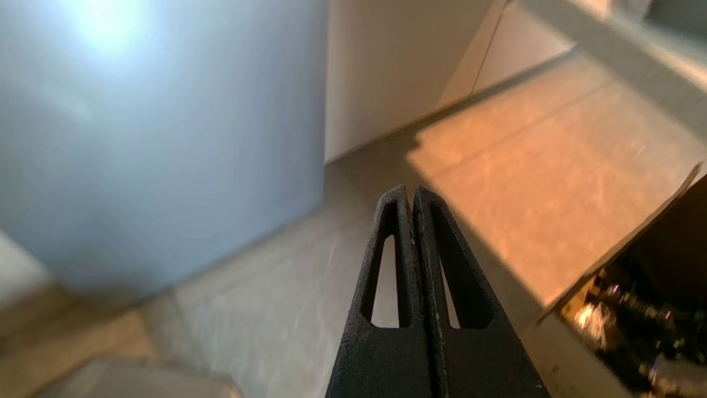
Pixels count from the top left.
The depth of the tiled floor @ x=511, y=166 is 54.3 inches.
Looking through the camera, the open cardboard box @ x=674, y=291 is about 41.4 inches away.
The distance of the open cardboard box @ x=674, y=291 from the tiled floor @ x=511, y=166 is about 22.7 inches.
